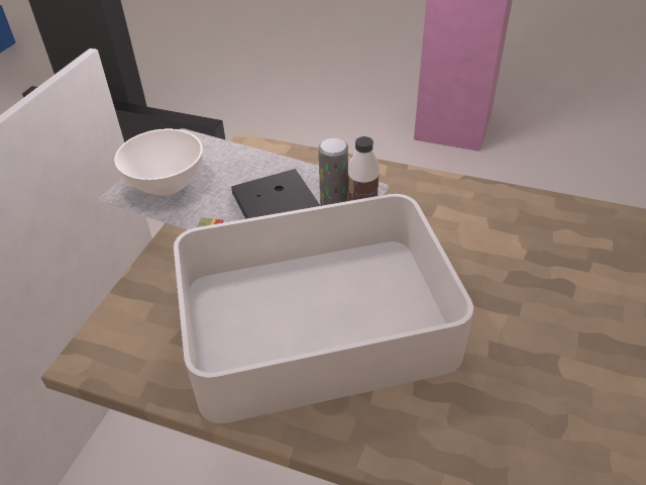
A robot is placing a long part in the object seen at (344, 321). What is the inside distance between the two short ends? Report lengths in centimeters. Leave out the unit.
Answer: 38
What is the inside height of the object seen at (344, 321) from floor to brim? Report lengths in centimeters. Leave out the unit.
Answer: 10
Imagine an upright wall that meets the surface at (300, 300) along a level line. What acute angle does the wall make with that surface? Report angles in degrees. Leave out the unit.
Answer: 90
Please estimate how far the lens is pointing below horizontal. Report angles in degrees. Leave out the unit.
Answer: 43
